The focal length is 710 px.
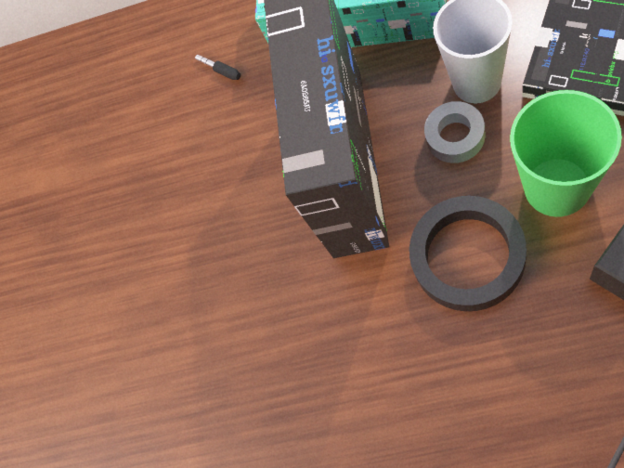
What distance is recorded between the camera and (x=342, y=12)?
2.369 ft

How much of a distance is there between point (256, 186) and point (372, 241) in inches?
6.03

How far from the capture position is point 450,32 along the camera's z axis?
26.67 inches

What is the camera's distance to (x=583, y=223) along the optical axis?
64.7cm

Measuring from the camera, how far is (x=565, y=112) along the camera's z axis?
60.6 cm

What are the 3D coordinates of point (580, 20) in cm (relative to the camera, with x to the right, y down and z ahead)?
(26.6, -21.1, 69.2)

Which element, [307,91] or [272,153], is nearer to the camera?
[307,91]

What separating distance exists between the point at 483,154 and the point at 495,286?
0.473 ft

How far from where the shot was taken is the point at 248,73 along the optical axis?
803 mm

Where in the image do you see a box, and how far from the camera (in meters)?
(324, 126), 0.563 meters

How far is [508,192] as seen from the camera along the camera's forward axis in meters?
0.68

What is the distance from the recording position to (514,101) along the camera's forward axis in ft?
2.32

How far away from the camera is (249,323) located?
2.295ft

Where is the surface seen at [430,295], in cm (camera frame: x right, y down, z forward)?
(11.0, 5.7, 65.2)

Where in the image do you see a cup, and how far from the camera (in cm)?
[564, 149], 65.4 cm

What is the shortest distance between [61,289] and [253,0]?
395 mm

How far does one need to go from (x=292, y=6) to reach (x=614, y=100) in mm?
312
